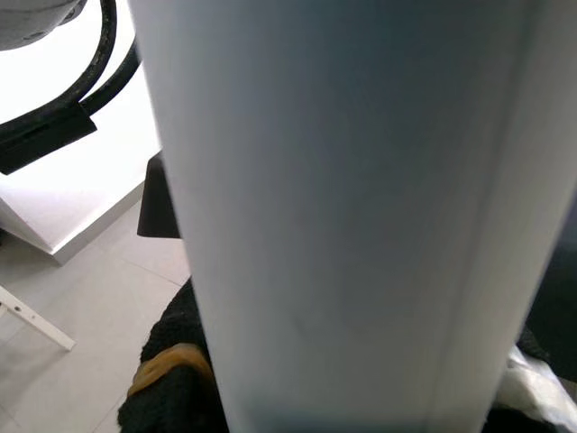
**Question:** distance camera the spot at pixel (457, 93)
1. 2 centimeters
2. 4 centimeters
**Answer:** 2. 4 centimeters

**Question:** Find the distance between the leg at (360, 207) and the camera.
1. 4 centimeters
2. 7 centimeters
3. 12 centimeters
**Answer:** 1. 4 centimeters

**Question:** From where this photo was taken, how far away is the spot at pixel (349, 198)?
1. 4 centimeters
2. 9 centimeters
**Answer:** 1. 4 centimeters

